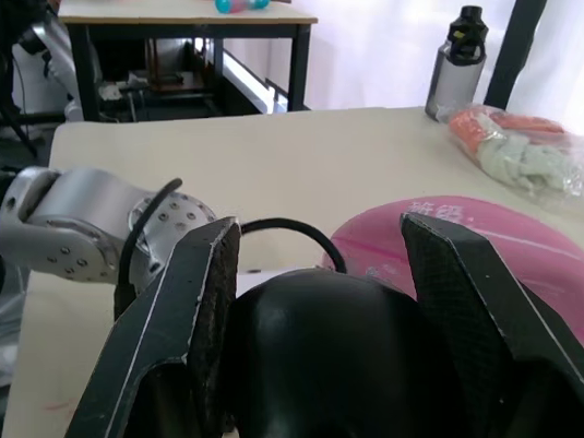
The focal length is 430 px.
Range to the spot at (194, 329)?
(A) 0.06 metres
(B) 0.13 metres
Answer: A
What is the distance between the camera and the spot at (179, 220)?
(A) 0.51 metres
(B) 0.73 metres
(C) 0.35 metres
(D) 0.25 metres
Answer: D
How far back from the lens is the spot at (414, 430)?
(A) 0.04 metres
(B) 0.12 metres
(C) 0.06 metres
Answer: C
